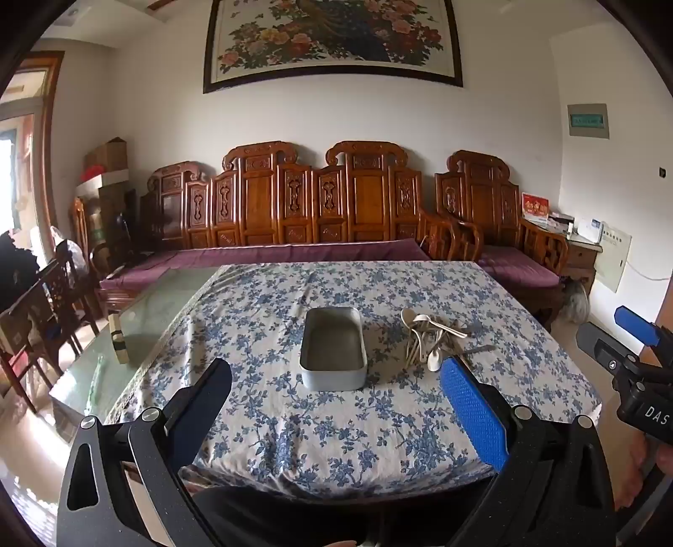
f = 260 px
the spot at pixel (270,435) distance from lens (centimeters) = 36.0
range the carved wooden sofa at pixel (320,202) to the empty grey metal tray at pixel (332,347) (centimeters) = 121.1
the counter at pixel (294,420) or the empty grey metal tray at pixel (332,347) farther away = empty grey metal tray
